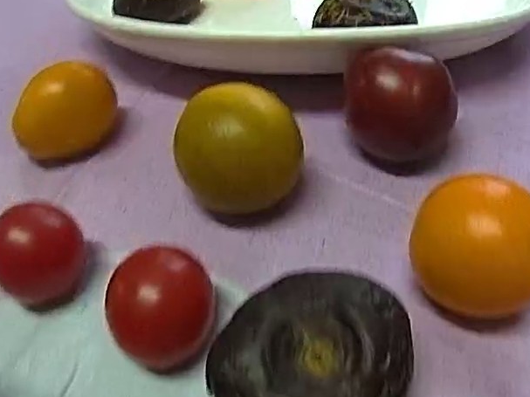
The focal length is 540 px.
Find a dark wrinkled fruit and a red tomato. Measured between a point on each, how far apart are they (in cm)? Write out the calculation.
Dark wrinkled fruit: at (311, 365), depth ≈ 11.3 cm
Red tomato: at (160, 305), depth ≈ 12.2 cm
Gap across the image ≈ 3.8 cm
Depth gap = 12.2 - 11.3 = 0.9 cm
Straight-line distance = √(gap across the image² + depth gap²) = √(3.8² + 0.9²) = 3.9 cm
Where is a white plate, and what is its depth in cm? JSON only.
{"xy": [503, 20], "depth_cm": 17.6}
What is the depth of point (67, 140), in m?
0.17
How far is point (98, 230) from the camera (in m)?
0.16
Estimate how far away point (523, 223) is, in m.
0.12
